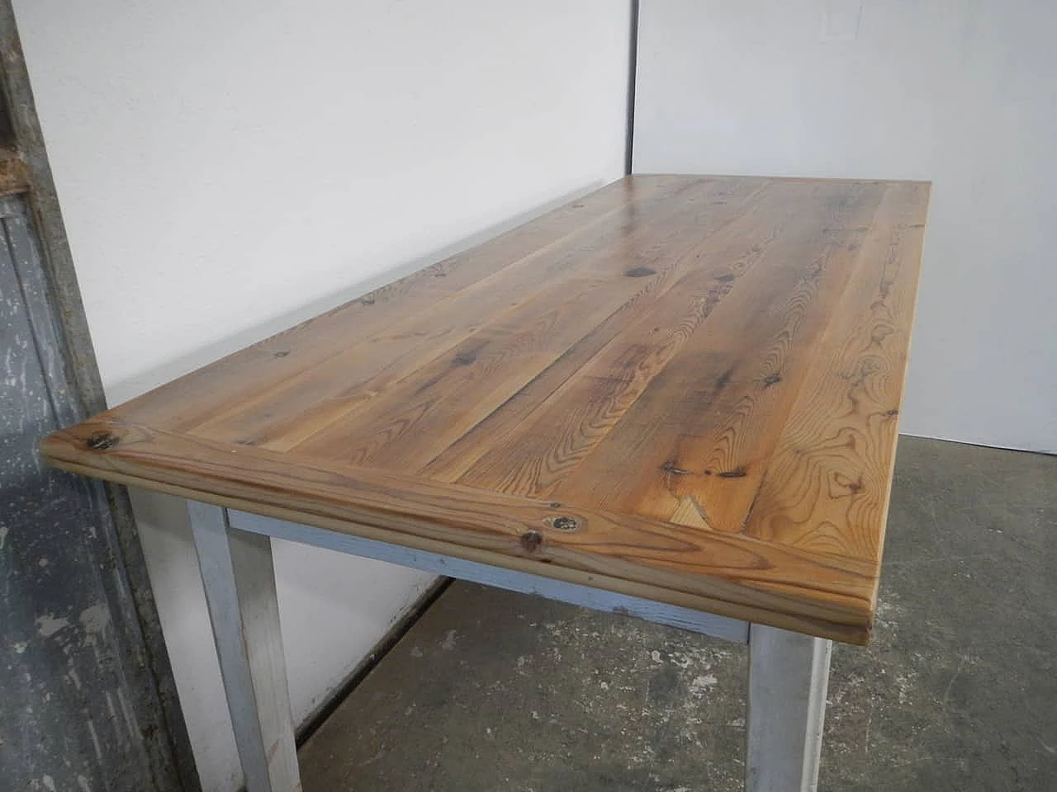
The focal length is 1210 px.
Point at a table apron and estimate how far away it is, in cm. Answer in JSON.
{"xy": [499, 577], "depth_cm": 133.4}
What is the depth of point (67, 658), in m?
1.588
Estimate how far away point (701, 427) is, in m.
1.414
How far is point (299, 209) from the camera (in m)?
1.902
